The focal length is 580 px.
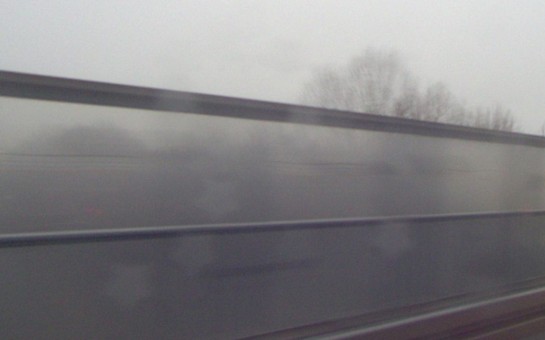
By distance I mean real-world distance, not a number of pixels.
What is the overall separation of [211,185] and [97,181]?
0.73 m

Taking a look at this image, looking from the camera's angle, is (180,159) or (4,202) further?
(180,159)

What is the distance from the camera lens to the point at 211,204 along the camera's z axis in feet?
12.8

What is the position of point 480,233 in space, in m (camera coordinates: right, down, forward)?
(2.08, 0.61, 5.64)

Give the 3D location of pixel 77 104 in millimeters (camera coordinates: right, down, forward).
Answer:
(-1101, -357, 3421)

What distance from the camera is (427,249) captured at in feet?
16.5

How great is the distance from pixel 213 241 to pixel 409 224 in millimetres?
1841

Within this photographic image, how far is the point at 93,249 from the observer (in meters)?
3.33

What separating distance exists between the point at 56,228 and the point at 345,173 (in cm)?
224

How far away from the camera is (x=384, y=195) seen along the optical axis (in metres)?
4.89

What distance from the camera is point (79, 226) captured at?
3390mm

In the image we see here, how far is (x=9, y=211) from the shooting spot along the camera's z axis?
3202 mm

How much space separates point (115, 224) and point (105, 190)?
0.20 meters

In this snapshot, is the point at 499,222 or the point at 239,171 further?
the point at 499,222

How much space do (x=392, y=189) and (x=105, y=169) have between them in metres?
2.48

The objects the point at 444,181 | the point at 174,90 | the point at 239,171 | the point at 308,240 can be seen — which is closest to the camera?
the point at 174,90

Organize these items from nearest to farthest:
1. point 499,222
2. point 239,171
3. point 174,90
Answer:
point 174,90 < point 239,171 < point 499,222

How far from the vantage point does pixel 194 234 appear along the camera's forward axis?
3.69m

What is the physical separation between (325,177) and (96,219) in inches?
70.5

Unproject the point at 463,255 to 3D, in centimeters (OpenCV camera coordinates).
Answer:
(186, 80, 552)

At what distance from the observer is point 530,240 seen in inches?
245

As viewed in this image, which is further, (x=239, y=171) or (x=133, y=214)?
(x=239, y=171)

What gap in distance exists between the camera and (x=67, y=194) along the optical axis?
336cm
